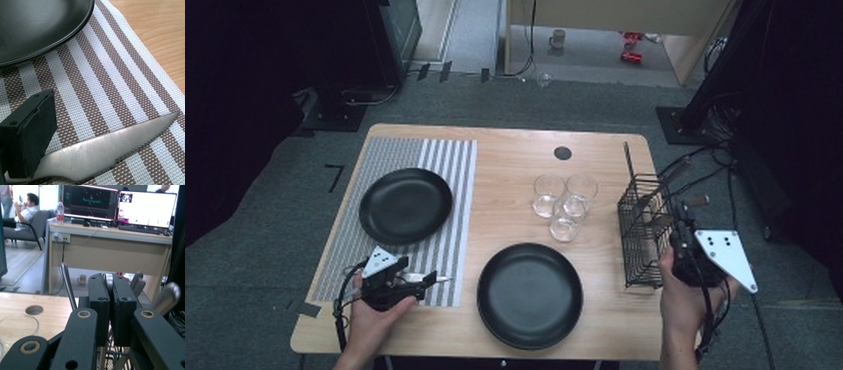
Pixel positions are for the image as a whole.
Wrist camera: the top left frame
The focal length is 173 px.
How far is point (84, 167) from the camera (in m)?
0.105
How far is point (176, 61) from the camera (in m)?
0.188
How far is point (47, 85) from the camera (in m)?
0.132
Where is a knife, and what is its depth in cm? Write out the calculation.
Pixel: (106, 150)
Edges: (90, 140), (101, 172)
Span in the image = √((101 − 90)² + (172 − 140)²) = 34 px
Physical span ≈ 2.1 cm
Distance = focal length × physical span ÷ span in the image = 173 × 2.1 ÷ 34 = 10.7 cm
